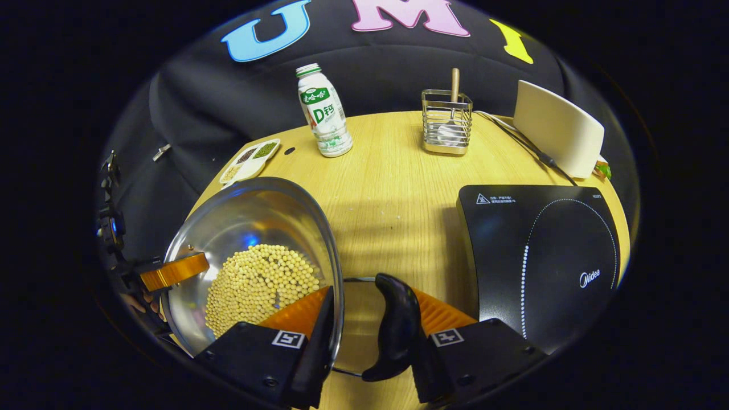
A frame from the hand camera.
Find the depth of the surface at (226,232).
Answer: 7.9 inches.
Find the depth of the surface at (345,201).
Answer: 9.5 inches.
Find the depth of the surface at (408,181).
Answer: 9.6 inches.
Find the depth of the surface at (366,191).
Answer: 9.7 inches.
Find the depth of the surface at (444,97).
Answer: 17.7 inches.
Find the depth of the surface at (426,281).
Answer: 6.1 inches.
